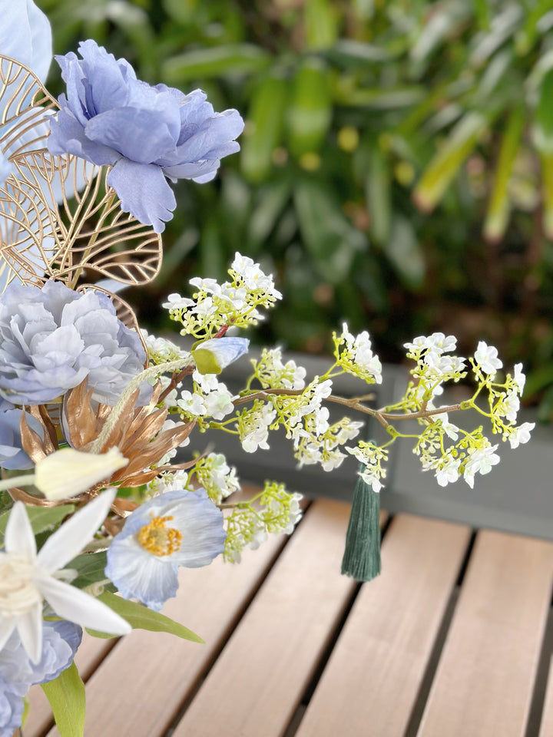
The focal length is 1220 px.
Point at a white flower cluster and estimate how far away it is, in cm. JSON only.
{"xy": [224, 300], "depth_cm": 81.6}
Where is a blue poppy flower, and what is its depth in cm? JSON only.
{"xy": [165, 545], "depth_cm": 72.9}
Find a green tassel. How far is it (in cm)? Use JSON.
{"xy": [363, 535], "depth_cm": 91.7}
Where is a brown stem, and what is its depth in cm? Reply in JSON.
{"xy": [354, 406], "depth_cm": 81.6}
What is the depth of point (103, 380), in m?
0.777
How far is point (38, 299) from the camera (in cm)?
78.5
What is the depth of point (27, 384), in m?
0.743
